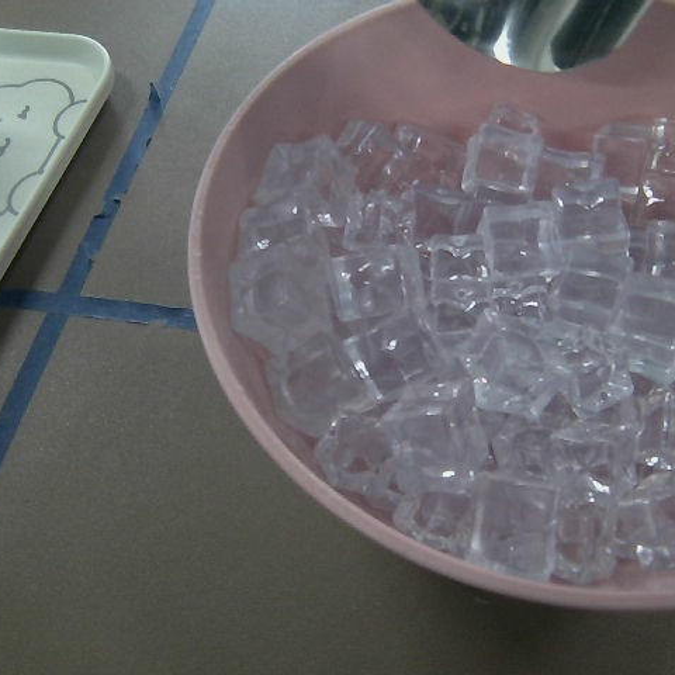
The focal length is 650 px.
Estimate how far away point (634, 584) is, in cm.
15.9
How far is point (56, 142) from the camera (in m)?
0.33
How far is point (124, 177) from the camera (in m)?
0.32
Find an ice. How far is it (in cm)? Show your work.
Pixel: (513, 530)
Opposite edges: (474, 522), (554, 529)
Size in the image = sqrt((554 - 474)^2 + (529 - 522)^2) = 80 px
Actual size: about 2.0 cm
Depth = focal length * actual size / size in the image = 650 * 2.0 / 80 = 16.2 cm
